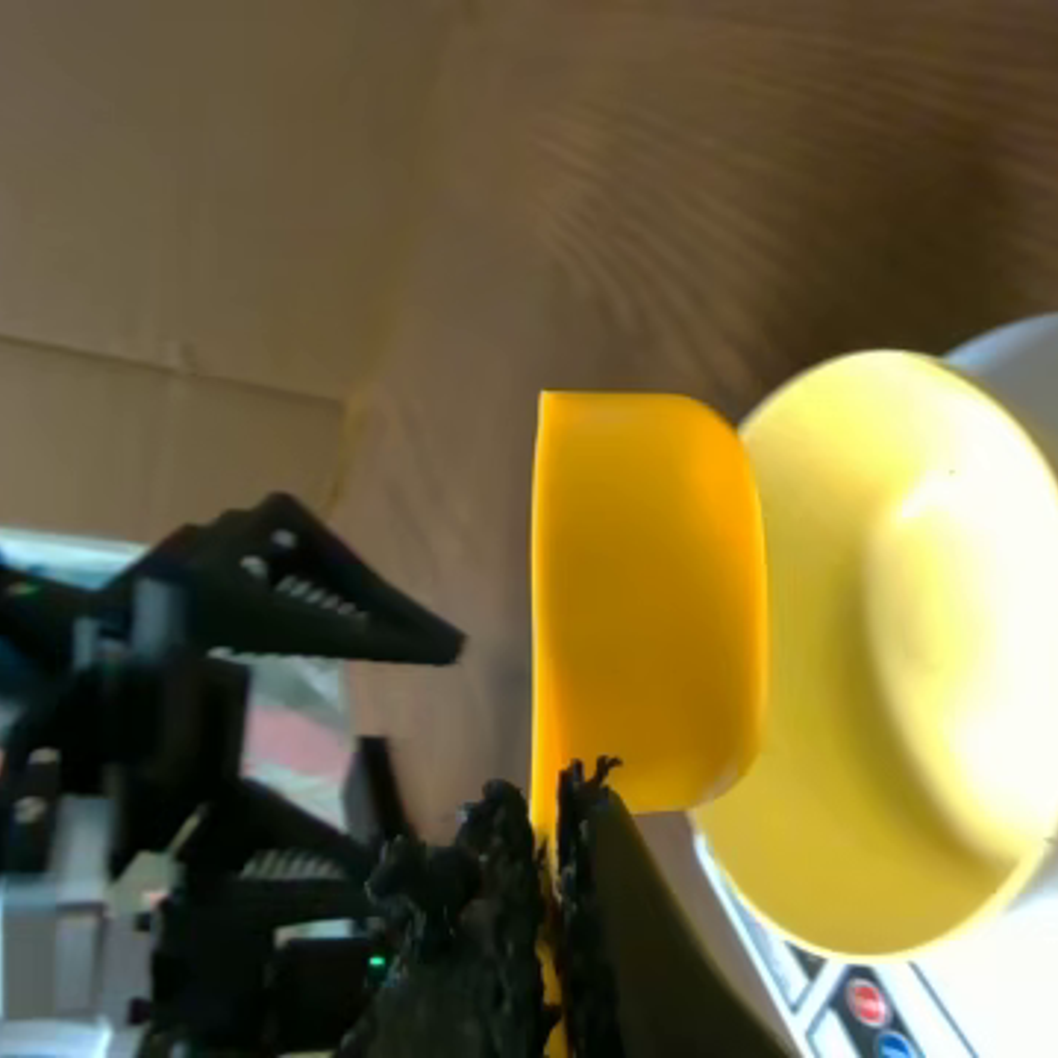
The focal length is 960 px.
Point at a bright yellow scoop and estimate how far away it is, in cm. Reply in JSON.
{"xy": [648, 518], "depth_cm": 12.1}
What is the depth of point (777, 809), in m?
0.23
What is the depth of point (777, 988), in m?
0.29
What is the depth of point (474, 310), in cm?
69.5
